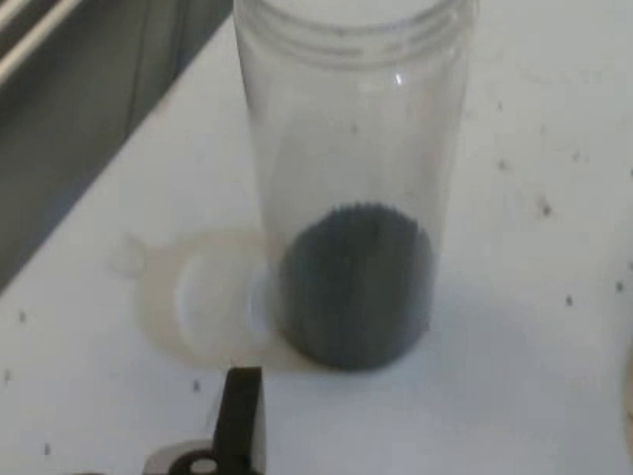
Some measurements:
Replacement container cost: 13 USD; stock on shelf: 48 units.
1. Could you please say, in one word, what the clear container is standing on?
Table
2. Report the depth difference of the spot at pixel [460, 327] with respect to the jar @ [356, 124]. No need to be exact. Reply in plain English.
Along the viewing axis, the spot at pixel [460, 327] lies beyond the jar @ [356, 124] by 138 mm.
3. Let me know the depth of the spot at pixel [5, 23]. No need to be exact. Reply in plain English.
From where the picture was taken, the spot at pixel [5, 23] is about 512 mm away.
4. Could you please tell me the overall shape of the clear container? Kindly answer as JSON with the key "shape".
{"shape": "cylinder"}
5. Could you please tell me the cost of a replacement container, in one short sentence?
A replacement container costs 13 USD.
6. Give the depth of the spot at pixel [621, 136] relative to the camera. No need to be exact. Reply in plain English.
The spot at pixel [621, 136] appears at a camera distance of 425 mm.
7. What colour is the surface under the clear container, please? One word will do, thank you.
White
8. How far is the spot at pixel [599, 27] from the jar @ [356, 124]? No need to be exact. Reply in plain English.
distance from the spot at pixel [599, 27] to the jar @ [356, 124] is roughly 267 mm
